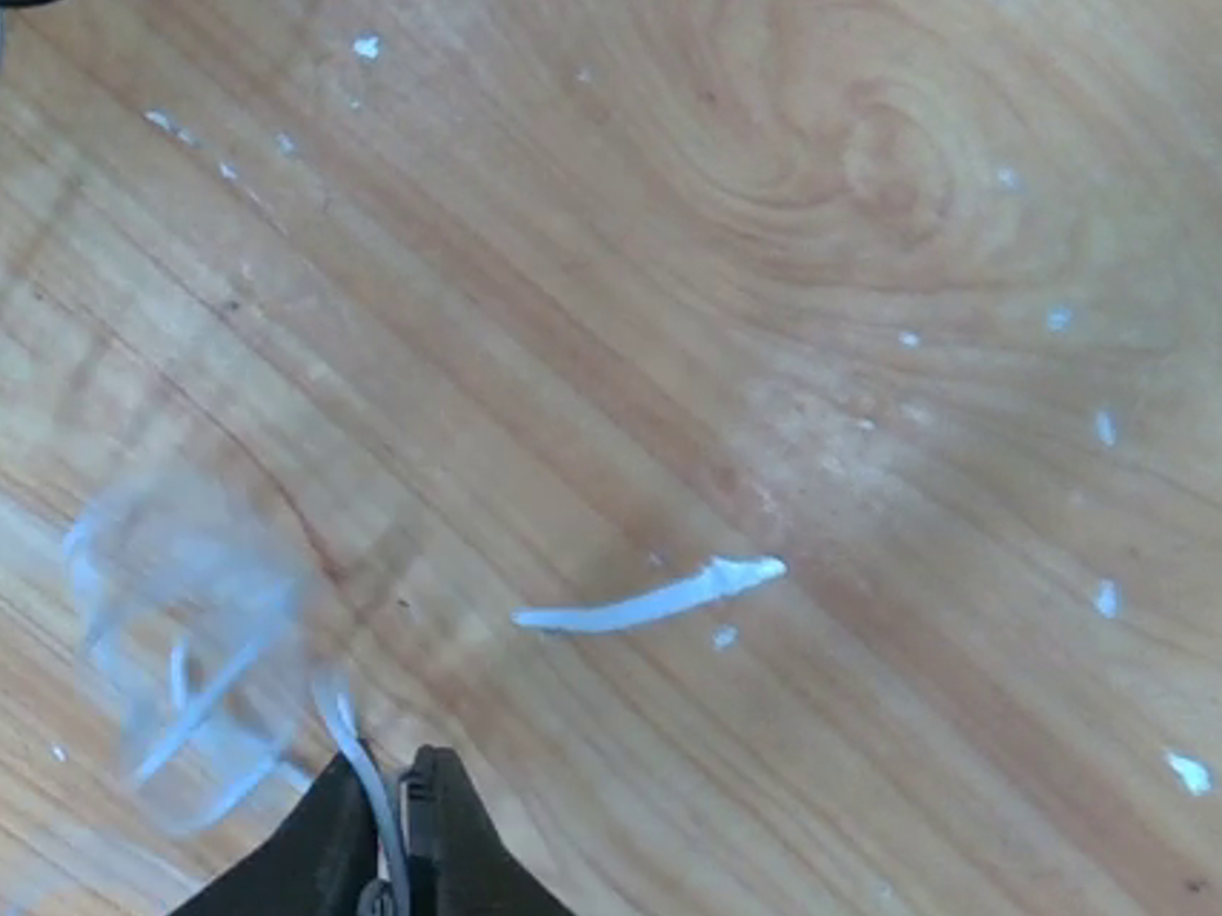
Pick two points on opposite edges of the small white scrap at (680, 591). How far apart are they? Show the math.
Real span ≈ 3.2 cm
Edge pixels: (542, 629), (786, 564)
Span in the image = √((786 - 542)² + (629 - 564)²) = 253 px
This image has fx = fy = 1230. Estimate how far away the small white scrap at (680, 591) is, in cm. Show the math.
Distance from the camera = focal length · real span / span in the image = 1230 · 3.2 / 253 = 15.6 cm
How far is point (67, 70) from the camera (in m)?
0.14
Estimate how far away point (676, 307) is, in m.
0.14
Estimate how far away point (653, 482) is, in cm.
15.2
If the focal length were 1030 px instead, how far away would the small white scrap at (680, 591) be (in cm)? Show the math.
Distance from the camera = focal length · real span / span in the image = 1030 · 3.2 / 253 = 13.0 cm
